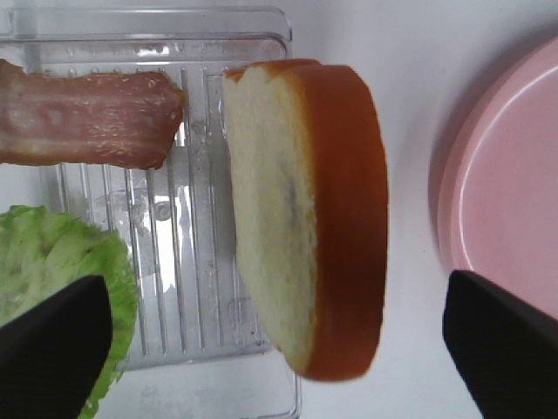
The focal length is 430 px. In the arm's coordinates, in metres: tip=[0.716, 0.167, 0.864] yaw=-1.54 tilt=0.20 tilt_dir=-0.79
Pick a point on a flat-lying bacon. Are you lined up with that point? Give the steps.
Flat-lying bacon: pixel (119, 120)
Going straight down, the gripper lands at: (263, 264)
Offset right in the image ≈ -0.062 m
Offset up in the image ≈ 0.043 m
Image right, in the arm's axes = (cos(yaw), sin(yaw)) = (cos(-1.54), sin(-1.54)) = (0.031, -1.000)
Image up, in the arm's axes = (-sin(yaw), cos(yaw)) = (1.000, 0.031)
Move = offset right × image right + offset up × image up = -0.062 × (0.031, -1.000) + 0.043 × (1.000, 0.031) = (0.041, 0.063) m
Target = tip + move = (0.716, 0.167) + (0.041, 0.063) = (0.757, 0.230) m
Distance to move = √(0.041² + 0.063²) = 0.075 m
Lined up (within 0.02 m)? 0.075 ≥ 0.02, so no
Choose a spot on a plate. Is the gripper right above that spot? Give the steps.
Plate: pixel (499, 189)
Going straight down, the gripper lands at: (263, 264)
Offset right in the image ≈ 0.153 m
Offset up in the image ≈ 0.003 m
Image right, in the arm's axes = (cos(yaw), sin(yaw)) = (cos(-1.54), sin(-1.54)) = (0.031, -1.000)
Image up, in the arm's axes = (-sin(yaw), cos(yaw)) = (1.000, 0.031)
Move = offset right × image right + offset up × image up = 0.153 × (0.031, -1.000) + 0.003 × (1.000, 0.031) = (0.008, -0.153) m
Target = tip + move = (0.716, 0.167) + (0.008, -0.153) = (0.724, 0.014) m
Distance to move = √(0.008² + (-0.153)²) = 0.153 m
Lined up (within 0.02 m)? 0.153 ≥ 0.02, so no
